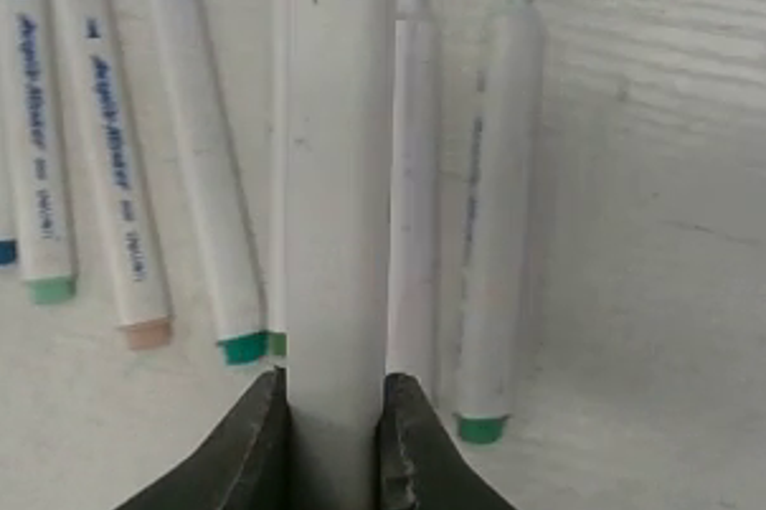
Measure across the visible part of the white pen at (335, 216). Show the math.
Physical size ≈ 1.2 cm
Edge pixels: (288, 215), (387, 218)
Size in pixels = √((387 - 288)² + (218 - 215)²) = 99 px
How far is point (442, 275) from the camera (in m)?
0.225
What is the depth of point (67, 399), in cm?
26.8
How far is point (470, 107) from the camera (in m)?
0.220
